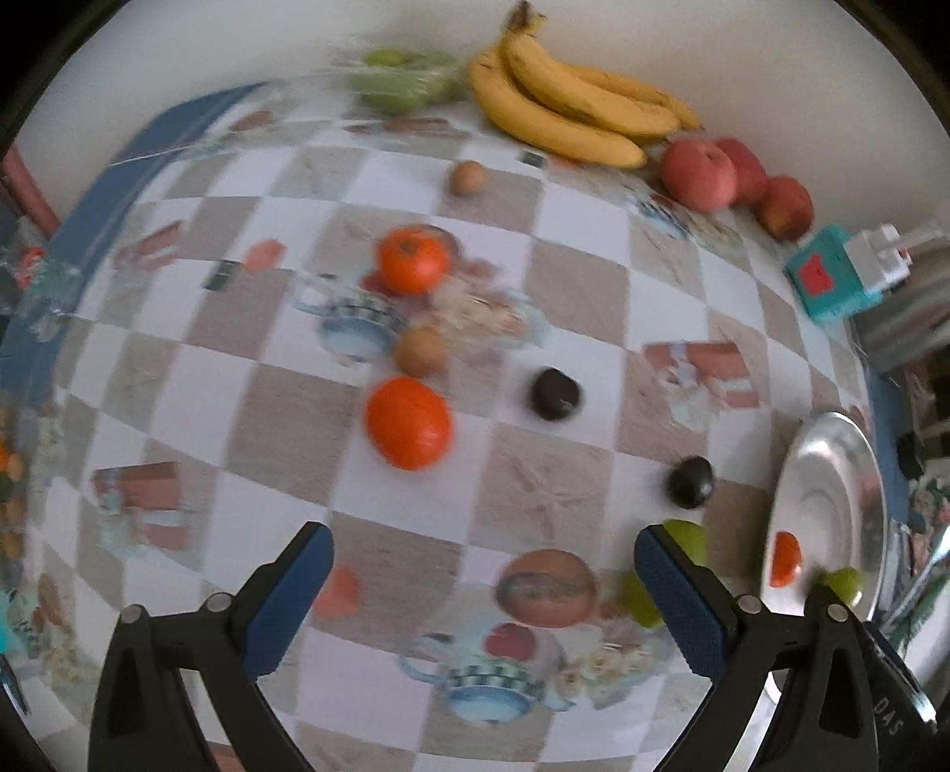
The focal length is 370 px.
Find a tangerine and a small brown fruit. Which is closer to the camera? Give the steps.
Tangerine: at (407, 419), depth ≈ 14.2 cm
Small brown fruit: at (469, 178), depth ≈ 19.8 cm
Depths: 14.2 < 19.8
Closer to the camera: tangerine
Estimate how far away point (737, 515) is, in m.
0.18
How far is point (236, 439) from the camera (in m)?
0.16
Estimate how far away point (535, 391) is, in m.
0.17
